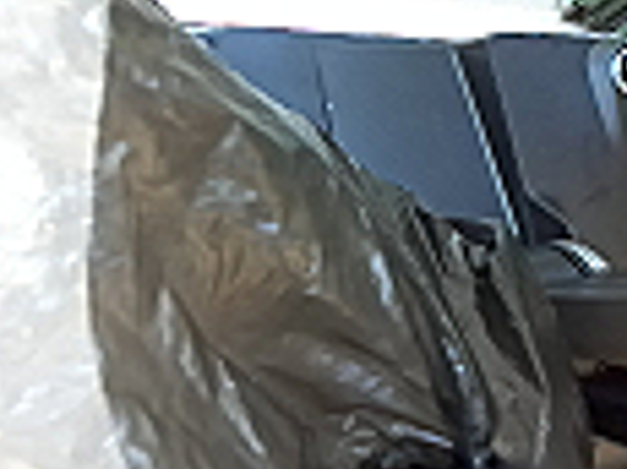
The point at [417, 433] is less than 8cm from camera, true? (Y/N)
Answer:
N
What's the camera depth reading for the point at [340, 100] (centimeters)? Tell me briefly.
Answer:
Roughly 51.1cm.
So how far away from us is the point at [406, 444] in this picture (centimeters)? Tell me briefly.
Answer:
It's 12.1cm away.
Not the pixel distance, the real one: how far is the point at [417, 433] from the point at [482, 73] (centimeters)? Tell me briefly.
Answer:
Close to 48.7cm.
